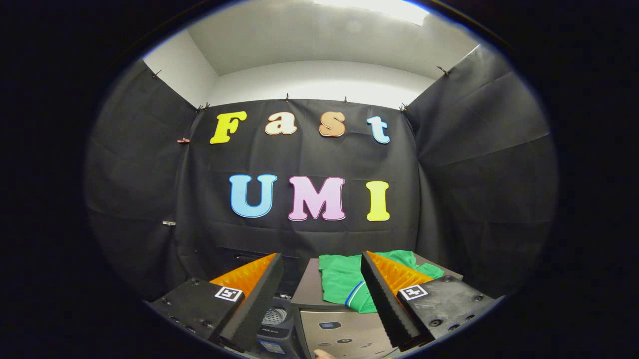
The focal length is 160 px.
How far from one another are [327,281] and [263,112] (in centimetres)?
132.5

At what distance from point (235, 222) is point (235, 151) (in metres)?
0.549

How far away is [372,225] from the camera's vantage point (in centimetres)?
99.0

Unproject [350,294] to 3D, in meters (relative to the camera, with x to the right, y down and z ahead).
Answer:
(0.055, 0.255, 0.262)

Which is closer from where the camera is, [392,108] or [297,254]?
[297,254]

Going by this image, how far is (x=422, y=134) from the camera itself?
110.9 cm

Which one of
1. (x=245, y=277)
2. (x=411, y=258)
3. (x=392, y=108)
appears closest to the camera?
(x=245, y=277)

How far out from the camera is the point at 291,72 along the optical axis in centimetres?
148.1

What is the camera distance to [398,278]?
0.088 meters

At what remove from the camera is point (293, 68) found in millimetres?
1507

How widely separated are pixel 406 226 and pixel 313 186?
27.68 inches

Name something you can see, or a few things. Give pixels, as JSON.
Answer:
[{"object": "perforated drum", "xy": [273, 315]}]

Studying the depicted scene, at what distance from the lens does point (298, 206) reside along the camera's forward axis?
3.186 feet

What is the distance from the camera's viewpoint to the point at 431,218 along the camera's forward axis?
0.918 meters

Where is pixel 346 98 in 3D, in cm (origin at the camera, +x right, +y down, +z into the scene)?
(22.1, -96.6, 135.2)

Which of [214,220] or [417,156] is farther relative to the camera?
[417,156]

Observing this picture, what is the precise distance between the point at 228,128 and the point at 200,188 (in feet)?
1.867

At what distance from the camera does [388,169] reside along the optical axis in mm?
1108
